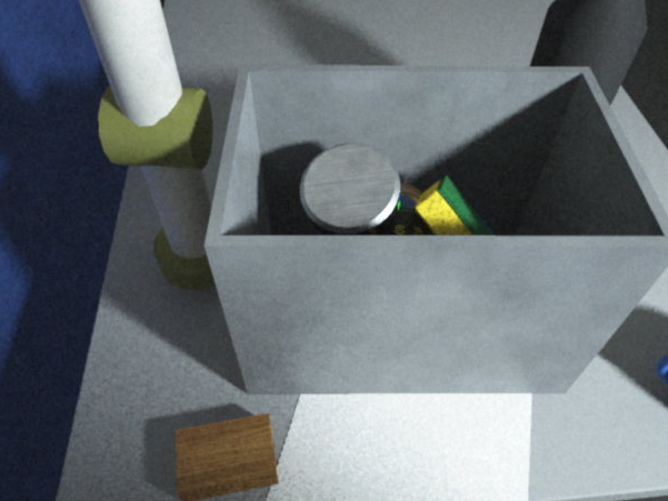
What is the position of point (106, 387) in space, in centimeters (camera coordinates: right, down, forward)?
(-21.6, 12.9, 51.0)

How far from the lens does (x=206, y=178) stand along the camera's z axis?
68.9 cm

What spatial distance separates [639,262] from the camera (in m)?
0.35

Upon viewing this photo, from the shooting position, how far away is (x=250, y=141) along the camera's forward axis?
46.3 cm

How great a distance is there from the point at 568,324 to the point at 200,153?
0.33 m

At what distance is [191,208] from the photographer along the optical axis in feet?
1.68

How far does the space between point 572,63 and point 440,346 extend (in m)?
0.28

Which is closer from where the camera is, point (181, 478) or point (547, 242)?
point (547, 242)

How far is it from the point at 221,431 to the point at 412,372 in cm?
17.1

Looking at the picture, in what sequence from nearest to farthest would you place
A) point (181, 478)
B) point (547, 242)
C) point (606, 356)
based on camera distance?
point (547, 242)
point (181, 478)
point (606, 356)

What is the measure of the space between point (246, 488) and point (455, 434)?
18.8 centimetres

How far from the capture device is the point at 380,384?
49.0 cm

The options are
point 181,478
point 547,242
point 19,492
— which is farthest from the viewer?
point 19,492

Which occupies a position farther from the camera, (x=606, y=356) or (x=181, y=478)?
(x=606, y=356)

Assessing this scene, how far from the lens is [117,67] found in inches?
15.39

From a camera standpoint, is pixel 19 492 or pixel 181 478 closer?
pixel 181 478

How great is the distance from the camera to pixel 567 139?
0.48 metres

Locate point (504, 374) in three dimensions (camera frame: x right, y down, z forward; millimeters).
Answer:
(151, 110, 474)

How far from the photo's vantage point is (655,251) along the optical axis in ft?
1.11

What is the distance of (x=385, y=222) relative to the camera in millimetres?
445

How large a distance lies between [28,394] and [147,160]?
0.44 metres

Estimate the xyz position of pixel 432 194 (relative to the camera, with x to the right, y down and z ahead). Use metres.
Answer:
(0.081, -0.045, 0.438)

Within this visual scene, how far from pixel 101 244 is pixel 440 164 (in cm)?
71.8
